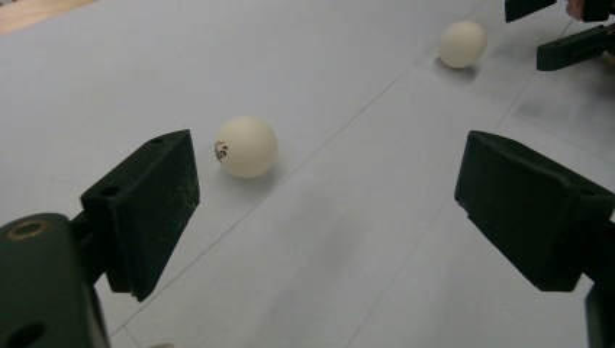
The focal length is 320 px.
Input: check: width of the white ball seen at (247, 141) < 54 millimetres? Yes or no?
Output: yes
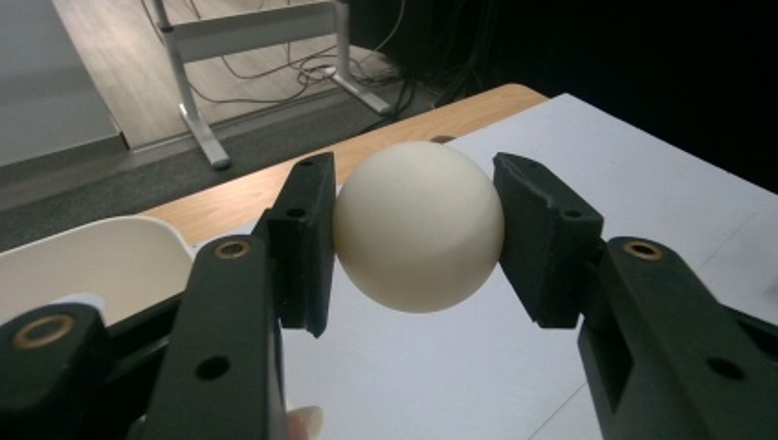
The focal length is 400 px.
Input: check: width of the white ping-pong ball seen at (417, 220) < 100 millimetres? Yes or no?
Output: yes
